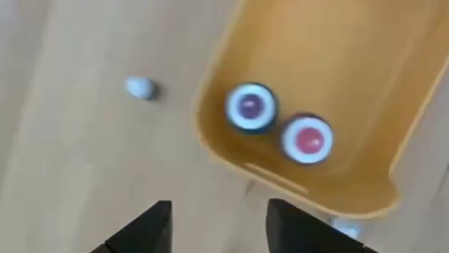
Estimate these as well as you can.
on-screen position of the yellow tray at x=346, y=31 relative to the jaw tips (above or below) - above
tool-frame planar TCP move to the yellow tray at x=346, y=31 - right by 130 millimeters, up by 52 millimeters
